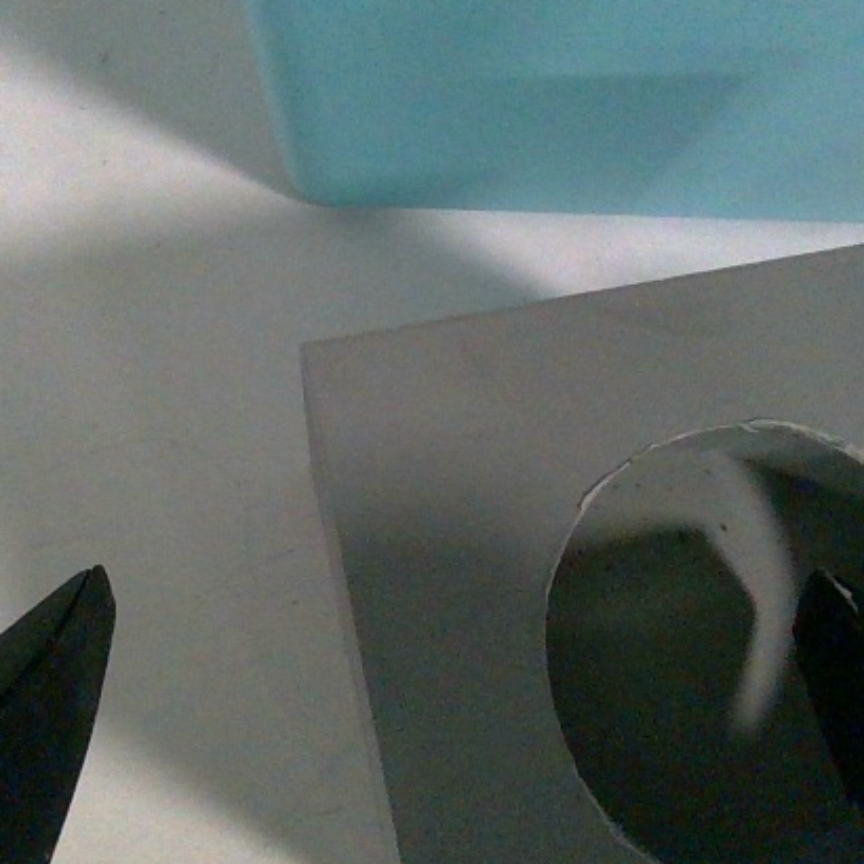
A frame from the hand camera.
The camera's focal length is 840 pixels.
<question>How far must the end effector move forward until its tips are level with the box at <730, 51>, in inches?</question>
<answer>Roughly 2.2 in ahead of the tips.</answer>
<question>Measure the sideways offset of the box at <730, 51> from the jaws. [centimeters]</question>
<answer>Maybe 4.5 cm right.</answer>
